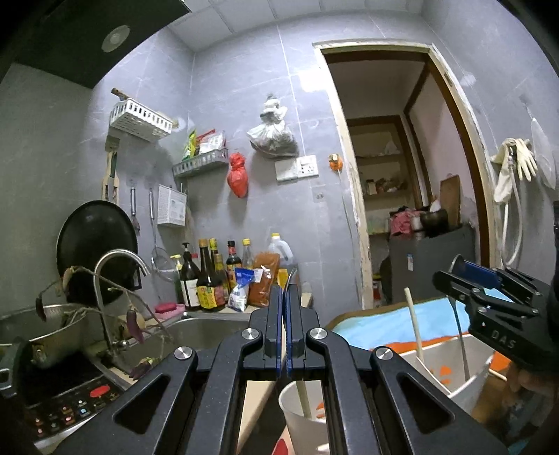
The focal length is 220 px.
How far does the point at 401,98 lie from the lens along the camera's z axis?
158.9cm

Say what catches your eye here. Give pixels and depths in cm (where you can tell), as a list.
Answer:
- chopstick [414, 325]: 15.6 cm
- tap [97, 284]
- thin metal spoon [290, 277]
- induction hob [66, 395]
- holder [469, 379]
- sink [195, 335]: 64.9 cm

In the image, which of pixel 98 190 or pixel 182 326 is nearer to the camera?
pixel 98 190

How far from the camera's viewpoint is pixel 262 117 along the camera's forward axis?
0.788 m

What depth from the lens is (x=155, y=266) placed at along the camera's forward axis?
0.714m

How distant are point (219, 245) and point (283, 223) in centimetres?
31.0

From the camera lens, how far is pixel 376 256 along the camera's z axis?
76.76 inches

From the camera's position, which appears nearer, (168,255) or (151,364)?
(151,364)

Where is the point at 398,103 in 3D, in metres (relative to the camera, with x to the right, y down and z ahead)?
(1.264, -1.418, 1.715)

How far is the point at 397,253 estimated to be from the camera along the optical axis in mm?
1357

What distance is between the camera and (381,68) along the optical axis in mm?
1344

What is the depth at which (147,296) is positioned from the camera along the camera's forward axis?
0.652 metres

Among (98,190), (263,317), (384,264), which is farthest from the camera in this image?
(384,264)

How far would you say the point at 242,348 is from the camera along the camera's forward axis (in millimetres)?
71

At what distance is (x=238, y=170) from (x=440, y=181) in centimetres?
161.4

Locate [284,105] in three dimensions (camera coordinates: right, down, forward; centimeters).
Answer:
(1.8, -60.1, 85.4)

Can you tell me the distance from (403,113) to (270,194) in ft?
6.310

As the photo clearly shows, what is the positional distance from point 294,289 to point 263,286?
2.103ft
